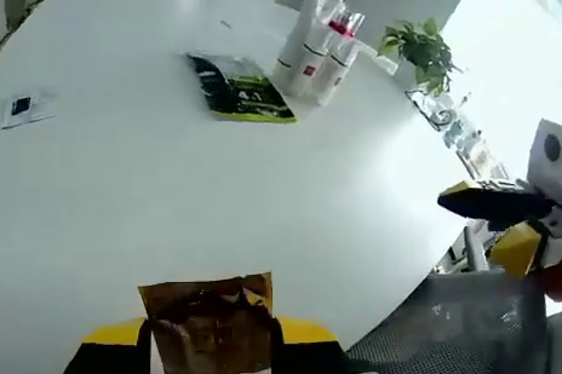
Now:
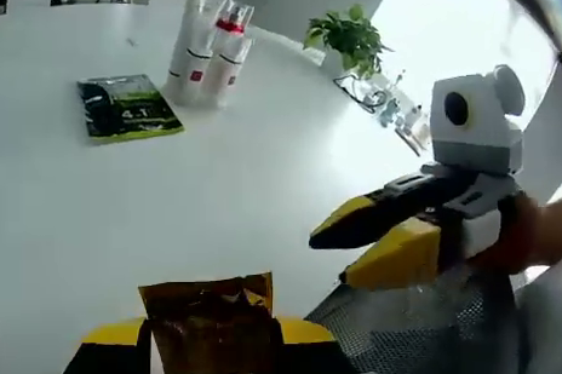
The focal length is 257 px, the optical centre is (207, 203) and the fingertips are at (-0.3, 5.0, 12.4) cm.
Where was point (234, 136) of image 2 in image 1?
[331, 133]
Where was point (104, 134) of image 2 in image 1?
[225, 111]
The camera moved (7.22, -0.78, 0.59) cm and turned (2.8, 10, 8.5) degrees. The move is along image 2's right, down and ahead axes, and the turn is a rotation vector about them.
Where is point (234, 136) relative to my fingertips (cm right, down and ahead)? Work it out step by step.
Match in image 1: (331, 133)
Lens distortion: too large to triangulate
Estimated depth ≈ 34.2 cm
Right of the camera ≈ 3.7 cm
Down from the camera ≈ -9.2 cm
Offset = (right, down, depth) − fingertips = (3.7, -9.2, 34.2) − (-0.3, 5.0, 12.4) = (4.0, -14.2, 21.8) cm
Between the fingers? no
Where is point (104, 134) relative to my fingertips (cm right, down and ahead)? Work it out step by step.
Match in image 1: (225, 111)
Lens distortion: too large to triangulate
Estimated depth ≈ 26.3 cm
Right of the camera ≈ -11.4 cm
Down from the camera ≈ -7.6 cm
Offset = (right, down, depth) − fingertips = (-11.4, -7.6, 26.3) − (-0.3, 5.0, 12.4) = (-11.1, -12.6, 13.9) cm
Between the fingers? no
